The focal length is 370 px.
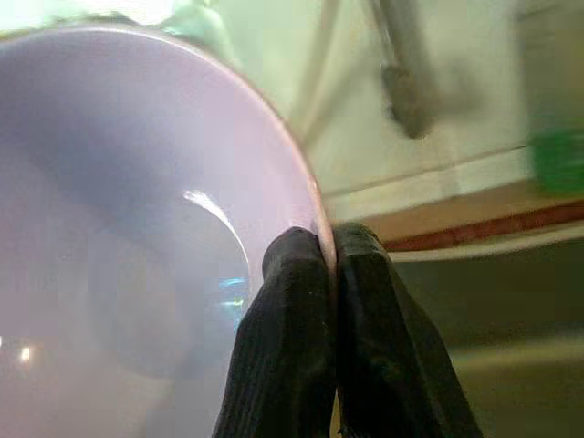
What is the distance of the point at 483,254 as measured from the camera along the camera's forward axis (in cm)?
32.0

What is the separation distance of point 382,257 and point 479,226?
0.311m

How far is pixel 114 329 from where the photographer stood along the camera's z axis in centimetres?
13.3

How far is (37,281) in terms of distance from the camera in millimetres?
134

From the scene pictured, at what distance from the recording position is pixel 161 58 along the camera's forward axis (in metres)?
0.100

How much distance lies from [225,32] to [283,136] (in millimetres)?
347

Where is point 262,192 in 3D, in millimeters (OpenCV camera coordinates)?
(-9, -7, 110)

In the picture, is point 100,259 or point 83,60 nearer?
point 83,60

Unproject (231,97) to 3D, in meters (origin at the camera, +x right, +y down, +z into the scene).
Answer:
(-0.016, -0.030, 0.096)

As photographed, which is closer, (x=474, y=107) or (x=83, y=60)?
(x=83, y=60)

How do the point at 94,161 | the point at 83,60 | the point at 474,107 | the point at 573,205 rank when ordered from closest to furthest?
the point at 83,60
the point at 94,161
the point at 573,205
the point at 474,107

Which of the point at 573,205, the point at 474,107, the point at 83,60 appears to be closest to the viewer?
the point at 83,60

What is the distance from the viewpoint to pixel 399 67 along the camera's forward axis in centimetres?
30.4

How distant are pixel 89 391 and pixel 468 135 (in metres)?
0.379

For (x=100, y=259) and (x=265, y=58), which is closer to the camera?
(x=100, y=259)

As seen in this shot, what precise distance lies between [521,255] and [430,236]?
0.078m

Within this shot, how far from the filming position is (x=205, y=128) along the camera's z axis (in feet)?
0.369

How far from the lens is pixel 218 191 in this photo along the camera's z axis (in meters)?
0.123

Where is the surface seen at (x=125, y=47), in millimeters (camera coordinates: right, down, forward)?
(-46, -45, 100)

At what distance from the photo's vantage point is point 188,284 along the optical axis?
0.129m

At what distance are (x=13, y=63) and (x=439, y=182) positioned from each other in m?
0.381

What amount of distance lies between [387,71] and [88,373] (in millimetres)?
295

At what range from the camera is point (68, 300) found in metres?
0.135
